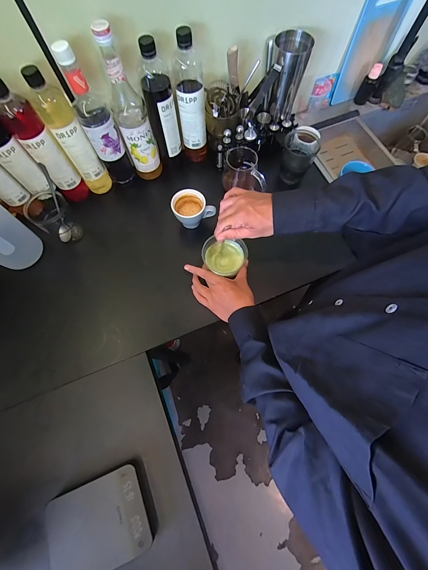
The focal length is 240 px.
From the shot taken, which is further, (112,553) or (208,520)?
(208,520)

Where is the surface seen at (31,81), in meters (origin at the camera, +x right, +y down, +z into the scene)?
(-0.327, -0.366, 0.433)

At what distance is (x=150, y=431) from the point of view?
0.485m

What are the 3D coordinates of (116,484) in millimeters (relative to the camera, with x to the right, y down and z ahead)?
(-169, 348, 419)

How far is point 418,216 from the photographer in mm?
341

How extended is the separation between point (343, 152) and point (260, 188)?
37.9 centimetres

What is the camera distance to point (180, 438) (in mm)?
1276

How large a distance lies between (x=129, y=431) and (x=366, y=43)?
114.3 centimetres

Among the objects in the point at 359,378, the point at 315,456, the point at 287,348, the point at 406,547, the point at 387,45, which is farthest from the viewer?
the point at 387,45

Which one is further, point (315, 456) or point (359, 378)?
point (315, 456)

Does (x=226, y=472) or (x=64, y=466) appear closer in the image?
(x=64, y=466)

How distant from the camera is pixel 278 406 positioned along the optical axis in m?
0.364

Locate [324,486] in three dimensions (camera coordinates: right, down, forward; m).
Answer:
(0.108, 0.197, 0.235)

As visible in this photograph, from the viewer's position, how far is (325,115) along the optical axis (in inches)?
31.51

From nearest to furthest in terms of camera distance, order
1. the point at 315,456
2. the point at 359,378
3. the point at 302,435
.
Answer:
the point at 359,378 < the point at 315,456 < the point at 302,435

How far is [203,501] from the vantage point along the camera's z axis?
1.135 metres

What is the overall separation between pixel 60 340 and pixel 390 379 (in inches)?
23.59

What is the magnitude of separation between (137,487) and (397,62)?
1.211 metres

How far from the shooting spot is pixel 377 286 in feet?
0.992

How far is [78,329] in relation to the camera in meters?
0.545

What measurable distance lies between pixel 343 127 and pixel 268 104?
270mm

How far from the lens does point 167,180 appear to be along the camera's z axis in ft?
2.375

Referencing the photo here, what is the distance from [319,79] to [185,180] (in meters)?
0.486
